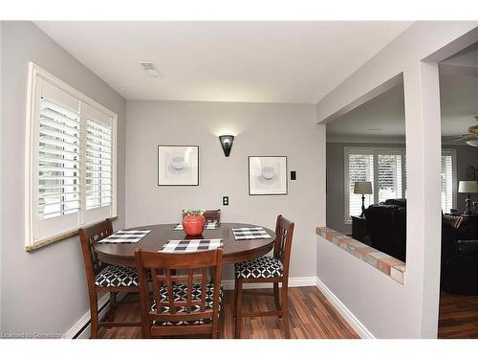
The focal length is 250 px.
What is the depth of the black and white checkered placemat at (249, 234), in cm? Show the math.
Edges: (233, 234), (268, 233)
Actual size ≈ 32.6 cm
Size in the image = √((268 − 233)² + (234 − 233)²) = 35 px
Distance from the camera = focal length × actual size ÷ size in the image = 250 × 32.6 ÷ 35 = 232.9 cm
